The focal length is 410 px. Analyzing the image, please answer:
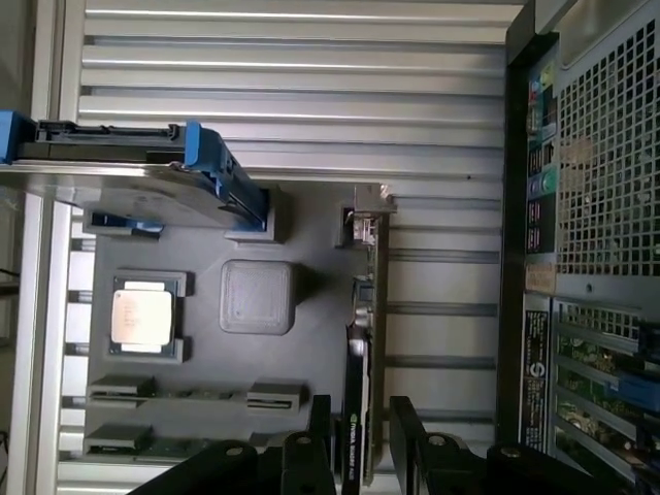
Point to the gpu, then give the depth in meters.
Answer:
(366, 351), 0.223 meters

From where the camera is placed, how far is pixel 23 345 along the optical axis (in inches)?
12.04

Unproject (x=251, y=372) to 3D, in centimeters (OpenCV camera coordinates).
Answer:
(-5.7, 8.8, 29.8)

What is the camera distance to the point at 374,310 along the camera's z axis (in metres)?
0.221

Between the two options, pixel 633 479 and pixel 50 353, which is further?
pixel 50 353

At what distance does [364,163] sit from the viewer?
0.309 m

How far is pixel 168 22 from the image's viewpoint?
317mm

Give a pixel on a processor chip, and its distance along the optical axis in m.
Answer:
[141, 319], 0.285 m

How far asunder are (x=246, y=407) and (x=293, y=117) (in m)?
0.215

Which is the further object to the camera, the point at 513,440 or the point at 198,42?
the point at 198,42

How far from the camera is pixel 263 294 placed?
6.24 inches

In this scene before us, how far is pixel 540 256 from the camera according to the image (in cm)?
26.2

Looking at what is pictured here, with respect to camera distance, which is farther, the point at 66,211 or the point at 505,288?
the point at 66,211

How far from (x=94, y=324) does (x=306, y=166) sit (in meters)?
0.198

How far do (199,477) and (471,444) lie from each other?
0.898 ft

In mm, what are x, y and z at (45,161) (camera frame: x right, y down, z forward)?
(-107, -34, 151)

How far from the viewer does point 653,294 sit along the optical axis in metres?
0.167

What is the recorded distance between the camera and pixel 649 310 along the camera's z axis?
6.64 inches

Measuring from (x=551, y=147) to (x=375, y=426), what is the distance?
220mm
